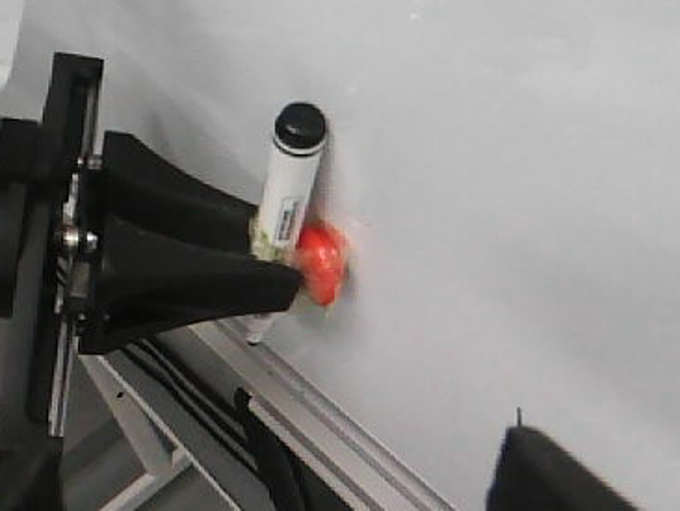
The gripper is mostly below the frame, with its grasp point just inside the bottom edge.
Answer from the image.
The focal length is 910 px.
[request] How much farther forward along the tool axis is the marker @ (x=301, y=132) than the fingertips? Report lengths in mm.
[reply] roughly 165 millimeters
